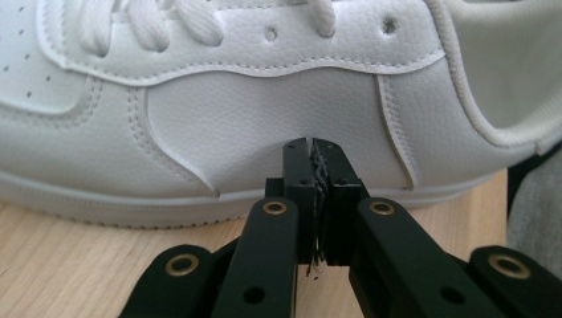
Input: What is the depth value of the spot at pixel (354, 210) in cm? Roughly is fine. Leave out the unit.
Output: 8
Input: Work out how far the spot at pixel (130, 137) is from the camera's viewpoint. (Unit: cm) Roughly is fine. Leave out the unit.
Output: 9
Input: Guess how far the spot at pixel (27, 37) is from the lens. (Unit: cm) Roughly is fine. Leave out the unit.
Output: 8
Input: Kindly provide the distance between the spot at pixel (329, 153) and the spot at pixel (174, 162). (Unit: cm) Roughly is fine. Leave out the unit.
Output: 5
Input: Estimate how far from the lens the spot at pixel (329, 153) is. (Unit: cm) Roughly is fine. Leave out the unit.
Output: 9
